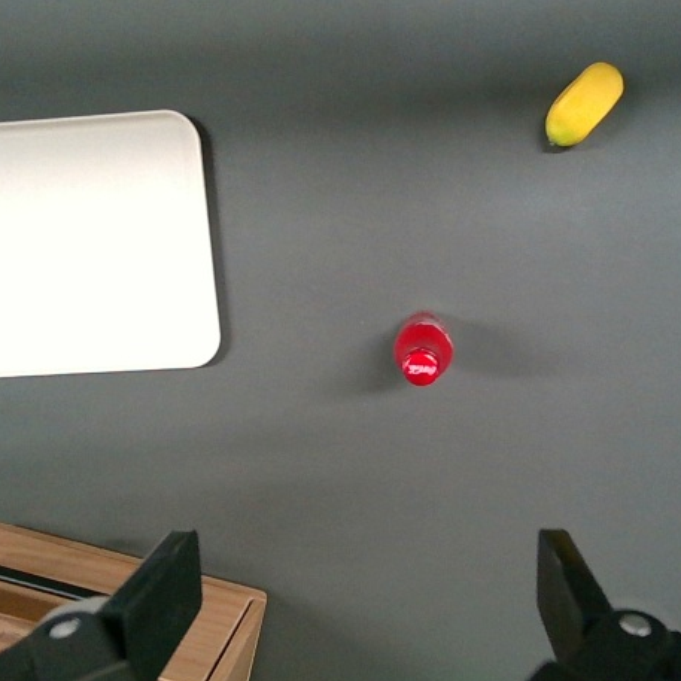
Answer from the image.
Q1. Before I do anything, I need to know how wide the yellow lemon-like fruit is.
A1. around 43 millimetres

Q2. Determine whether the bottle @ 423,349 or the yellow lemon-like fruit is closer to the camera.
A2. the bottle

